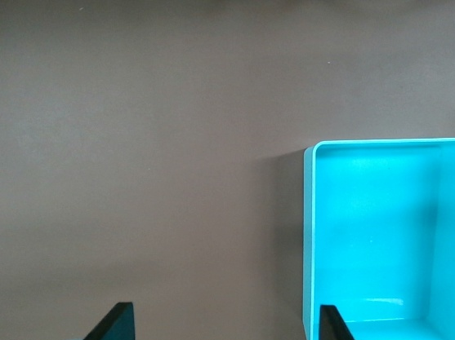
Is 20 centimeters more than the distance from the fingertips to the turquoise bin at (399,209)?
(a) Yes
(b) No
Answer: b
